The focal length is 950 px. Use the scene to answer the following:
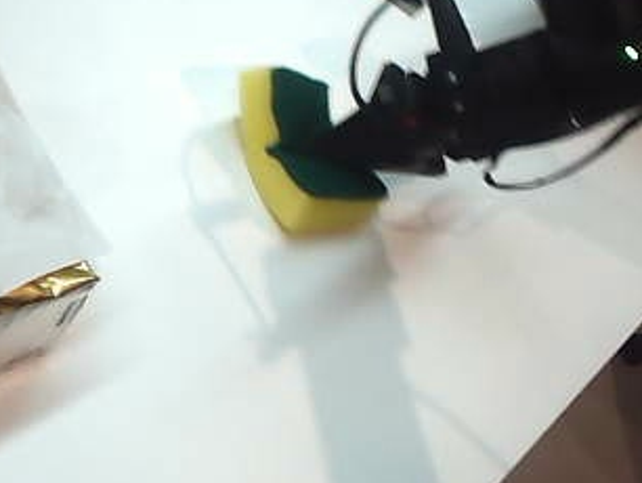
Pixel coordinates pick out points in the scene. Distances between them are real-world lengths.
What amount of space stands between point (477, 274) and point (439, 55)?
0.521 feet

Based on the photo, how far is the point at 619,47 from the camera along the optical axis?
18.92 inches

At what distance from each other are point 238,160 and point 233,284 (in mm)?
91

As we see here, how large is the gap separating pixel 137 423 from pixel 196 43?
0.271 metres

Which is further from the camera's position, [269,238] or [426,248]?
[426,248]

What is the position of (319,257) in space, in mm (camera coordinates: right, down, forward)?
(-1, 9, 542)

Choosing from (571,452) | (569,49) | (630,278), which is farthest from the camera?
(571,452)

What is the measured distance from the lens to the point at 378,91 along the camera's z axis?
1.745 feet

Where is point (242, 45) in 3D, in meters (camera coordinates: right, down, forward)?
(-0.051, -0.129, 0.617)

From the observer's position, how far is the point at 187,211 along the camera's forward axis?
0.500 meters

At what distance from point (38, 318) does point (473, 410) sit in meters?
0.272

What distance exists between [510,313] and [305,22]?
0.823 feet

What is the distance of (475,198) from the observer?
0.674 metres

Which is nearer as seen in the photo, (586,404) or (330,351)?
(330,351)

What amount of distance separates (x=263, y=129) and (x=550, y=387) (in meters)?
0.238

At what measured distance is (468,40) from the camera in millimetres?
537

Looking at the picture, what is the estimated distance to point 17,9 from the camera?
1.683 feet

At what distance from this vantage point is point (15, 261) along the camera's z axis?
13.64 inches

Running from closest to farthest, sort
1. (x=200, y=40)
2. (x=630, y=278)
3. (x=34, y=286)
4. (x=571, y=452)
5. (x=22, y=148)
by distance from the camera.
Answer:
(x=34, y=286), (x=22, y=148), (x=200, y=40), (x=630, y=278), (x=571, y=452)

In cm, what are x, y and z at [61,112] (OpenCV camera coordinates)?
(-13.5, -6.7, 48.8)

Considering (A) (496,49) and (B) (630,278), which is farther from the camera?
(B) (630,278)

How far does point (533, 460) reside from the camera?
1.845 m

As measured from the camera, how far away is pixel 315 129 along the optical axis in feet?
1.861
